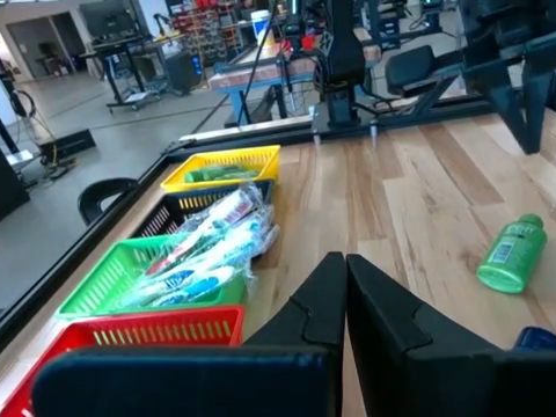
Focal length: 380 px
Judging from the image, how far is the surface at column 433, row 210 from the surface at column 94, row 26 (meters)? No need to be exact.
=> About 5.56 m, straight-line.
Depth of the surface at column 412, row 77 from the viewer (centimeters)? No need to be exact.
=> 29 cm, roughly.
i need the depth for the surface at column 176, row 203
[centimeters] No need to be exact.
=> Roughly 51 cm from the viewpoint.
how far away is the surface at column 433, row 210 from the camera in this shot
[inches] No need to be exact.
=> It's 17 in away.
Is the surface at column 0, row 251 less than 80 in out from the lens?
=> no
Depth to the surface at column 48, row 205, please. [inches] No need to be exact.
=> Estimated at 130 in.
